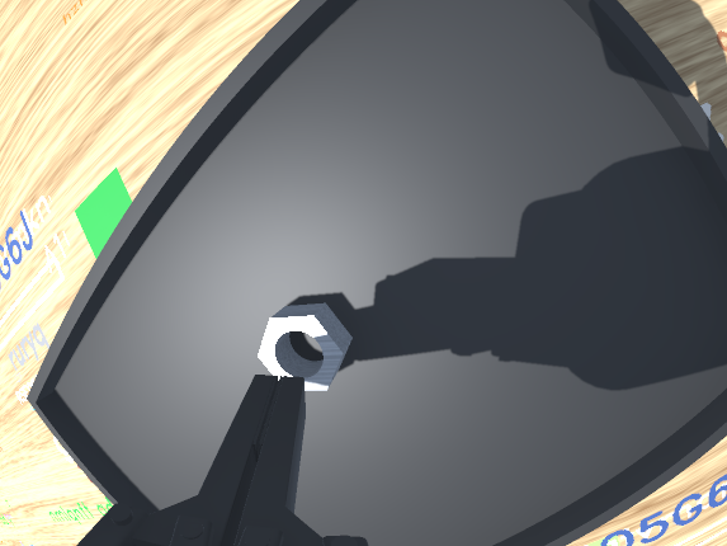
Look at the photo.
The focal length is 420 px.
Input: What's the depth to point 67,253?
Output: 163 millimetres
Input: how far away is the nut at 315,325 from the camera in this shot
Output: 126 millimetres
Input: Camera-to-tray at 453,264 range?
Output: 128 millimetres
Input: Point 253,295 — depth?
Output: 144 millimetres
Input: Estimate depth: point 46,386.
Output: 170 millimetres
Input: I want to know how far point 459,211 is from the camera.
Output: 124 millimetres
